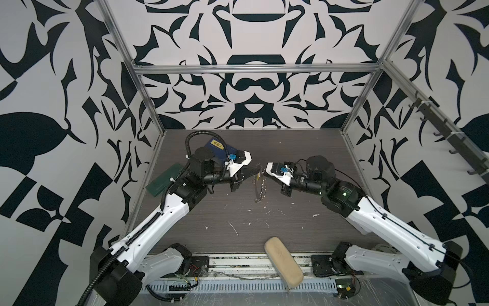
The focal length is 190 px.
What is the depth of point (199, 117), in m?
1.20
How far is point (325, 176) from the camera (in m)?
0.50
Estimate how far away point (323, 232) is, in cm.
84.7
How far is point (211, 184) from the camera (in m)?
0.60
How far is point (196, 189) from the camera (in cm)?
53.2
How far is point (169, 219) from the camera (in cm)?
46.7
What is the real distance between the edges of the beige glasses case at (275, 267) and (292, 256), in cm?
7.6
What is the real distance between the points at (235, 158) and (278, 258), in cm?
45.9
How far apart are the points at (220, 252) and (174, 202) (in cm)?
41.7
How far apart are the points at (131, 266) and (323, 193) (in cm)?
47.7
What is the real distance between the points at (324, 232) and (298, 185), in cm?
42.2
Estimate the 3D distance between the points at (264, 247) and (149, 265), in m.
0.44
